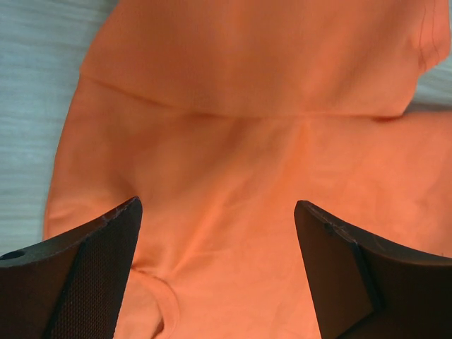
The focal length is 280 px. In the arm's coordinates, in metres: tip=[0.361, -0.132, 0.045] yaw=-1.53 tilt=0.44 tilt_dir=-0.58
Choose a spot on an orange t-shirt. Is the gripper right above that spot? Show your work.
Orange t-shirt: at (224, 112)
Where the gripper would land: (207, 176)
Offset right in the picture ≈ 0.011 m
Offset up in the picture ≈ 0.042 m
Picture right, in the arm's axes = (cos(yaw), sin(yaw)) = (cos(-1.53), sin(-1.53)) = (0.041, -0.999)
Picture up, in the arm's axes = (-sin(yaw), cos(yaw)) = (0.999, 0.041)
Move = offset right × picture right + offset up × picture up = 0.011 × (0.041, -0.999) + 0.042 × (0.999, 0.041) = (0.042, -0.009) m
Target = tip + move = (0.361, -0.132) + (0.042, -0.009) = (0.403, -0.141) m
Distance to move = √(0.042² + (-0.009)²) = 0.043 m
Lined up (within 0.02 m)? 0.043 ≥ 0.02, so no
